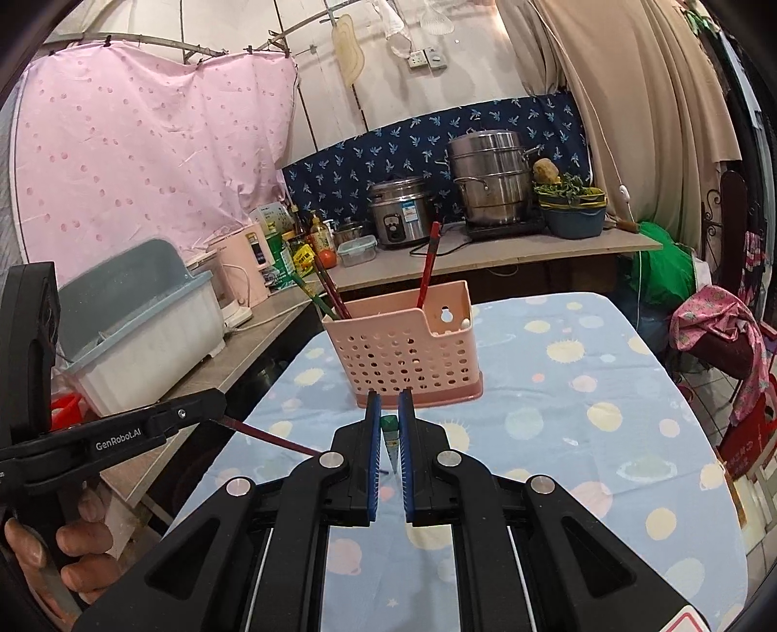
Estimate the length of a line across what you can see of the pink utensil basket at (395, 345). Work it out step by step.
Real size ~ 18.0 cm
Edges: (341, 362), (474, 338)
Size in pixels = sqrt((474 - 341)**2 + (362 - 338)**2) = 135 px
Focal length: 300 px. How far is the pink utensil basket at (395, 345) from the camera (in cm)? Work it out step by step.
Depth = focal length * real size / size in pixels = 300 * 18.0 / 135 = 40.0 cm
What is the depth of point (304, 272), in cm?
114.7
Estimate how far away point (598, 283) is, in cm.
81.9
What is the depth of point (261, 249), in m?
0.880
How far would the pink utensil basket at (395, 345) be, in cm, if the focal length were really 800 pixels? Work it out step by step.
Depth = focal length * real size / size in pixels = 800 * 18.0 / 135 = 106.7 cm
